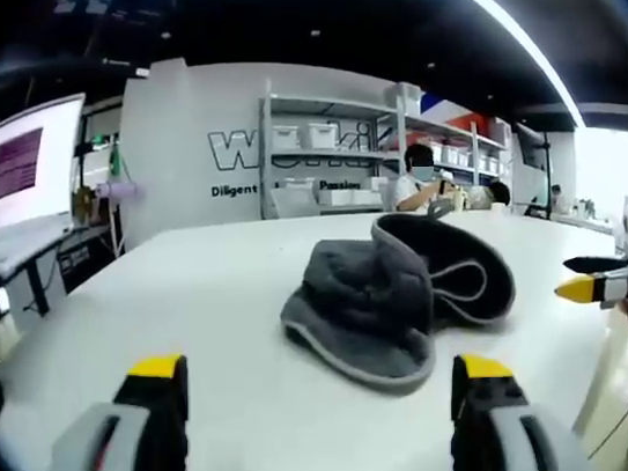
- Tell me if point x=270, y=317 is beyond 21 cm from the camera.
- yes
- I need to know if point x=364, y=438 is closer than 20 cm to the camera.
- yes
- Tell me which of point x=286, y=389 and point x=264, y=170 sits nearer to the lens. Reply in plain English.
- Point x=286, y=389 is closest.
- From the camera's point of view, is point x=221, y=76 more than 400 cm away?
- no
